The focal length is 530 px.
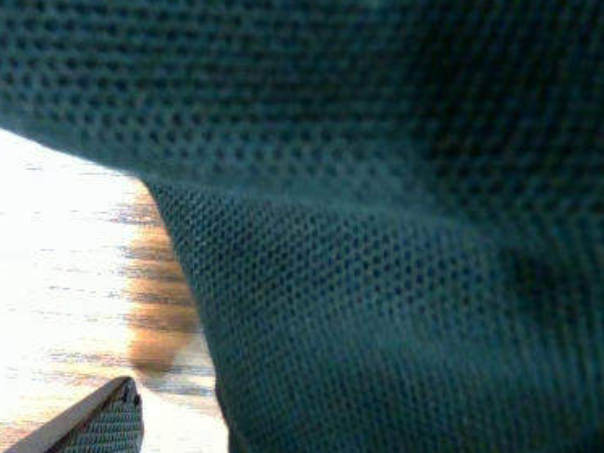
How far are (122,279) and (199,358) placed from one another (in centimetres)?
2.2

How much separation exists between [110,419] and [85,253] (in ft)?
0.099

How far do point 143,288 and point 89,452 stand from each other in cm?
2.5

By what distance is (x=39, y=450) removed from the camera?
6.9 cm

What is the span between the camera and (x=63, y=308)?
3.33 inches

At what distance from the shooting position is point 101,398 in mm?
85

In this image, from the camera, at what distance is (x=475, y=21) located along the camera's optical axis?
0.130 feet

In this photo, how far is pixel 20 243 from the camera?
74mm

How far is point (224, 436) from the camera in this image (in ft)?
0.369

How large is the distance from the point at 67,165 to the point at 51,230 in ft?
0.041

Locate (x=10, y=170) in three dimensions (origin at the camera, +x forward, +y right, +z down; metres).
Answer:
(0.065, -0.035, -0.007)

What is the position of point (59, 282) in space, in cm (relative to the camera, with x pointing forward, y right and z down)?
(8.0, -3.6, 0.8)

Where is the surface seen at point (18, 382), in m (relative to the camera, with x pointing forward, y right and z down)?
(0.103, -0.054, 0.030)

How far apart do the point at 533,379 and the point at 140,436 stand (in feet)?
0.247

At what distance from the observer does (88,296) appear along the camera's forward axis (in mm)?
82

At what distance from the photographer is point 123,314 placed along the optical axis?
85mm

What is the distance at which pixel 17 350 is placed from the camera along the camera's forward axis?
0.312 feet
